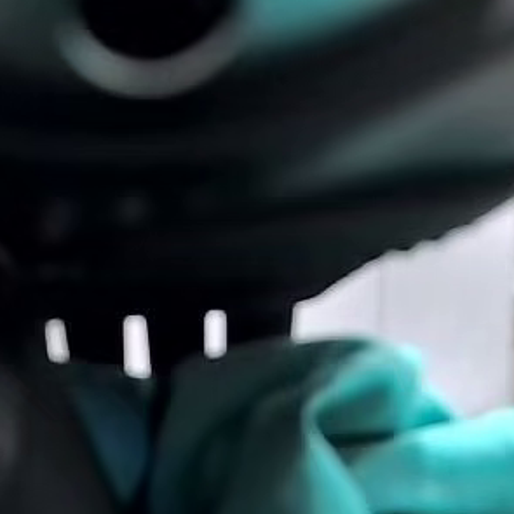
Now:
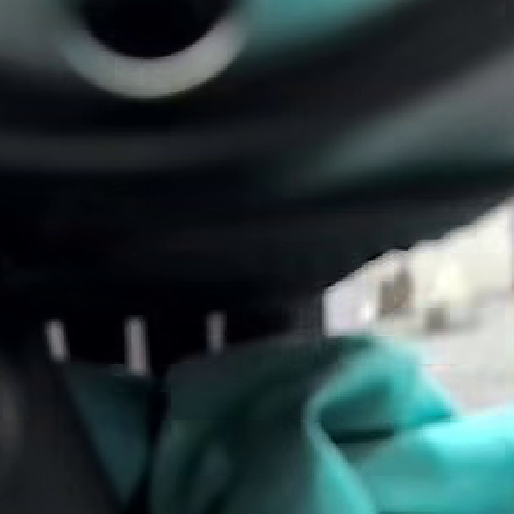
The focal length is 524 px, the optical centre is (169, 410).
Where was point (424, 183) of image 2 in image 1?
on the gripper
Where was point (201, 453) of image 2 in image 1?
moved
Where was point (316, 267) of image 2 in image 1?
on the gripper
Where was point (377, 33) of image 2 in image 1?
on the gripper
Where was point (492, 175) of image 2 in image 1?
on the gripper
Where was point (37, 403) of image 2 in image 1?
on the gripper
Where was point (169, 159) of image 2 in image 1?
on the gripper
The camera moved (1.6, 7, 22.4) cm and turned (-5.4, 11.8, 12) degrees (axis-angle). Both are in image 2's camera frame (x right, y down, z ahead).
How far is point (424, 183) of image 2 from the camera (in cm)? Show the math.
Match in image 1: it moves with the camera, so can't triangulate
Depth ≈ 5.8 cm
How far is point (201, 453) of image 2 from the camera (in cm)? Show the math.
Match in image 1: it moved, so can't triangulate
Depth ≈ 8.1 cm
